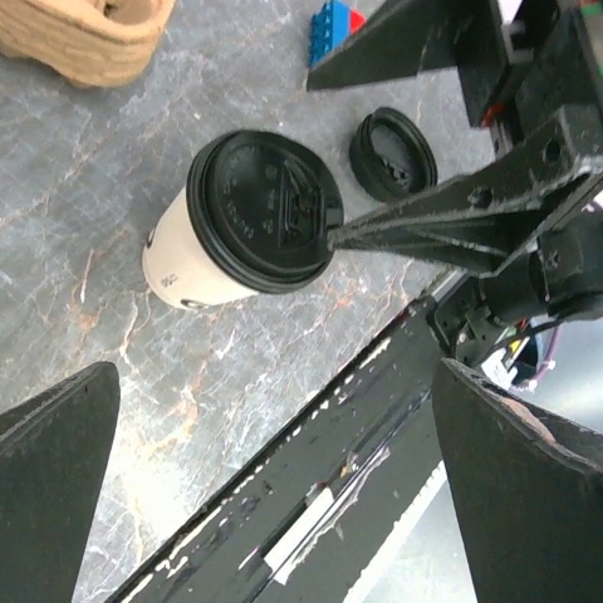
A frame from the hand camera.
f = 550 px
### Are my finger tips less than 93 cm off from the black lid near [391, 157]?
yes

